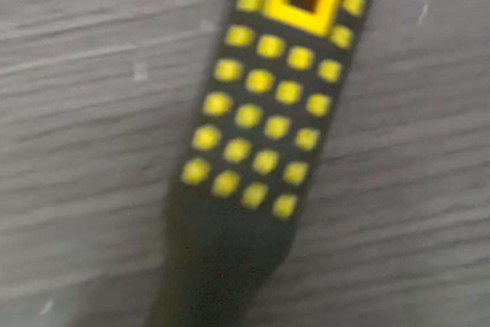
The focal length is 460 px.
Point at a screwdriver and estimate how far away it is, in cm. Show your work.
Pixel: (269, 118)
Opposite edges: (166, 198), (294, 238)
Size in the image = √((294 − 166)² + (238 − 198)²) = 134 px
Physical size ≈ 2.7 cm
Distance from the camera = focal length × physical size / size in the image = 460 × 2.7 / 134 = 9.3 cm
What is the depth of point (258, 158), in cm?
8.9
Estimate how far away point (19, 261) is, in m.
0.100
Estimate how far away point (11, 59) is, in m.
0.102
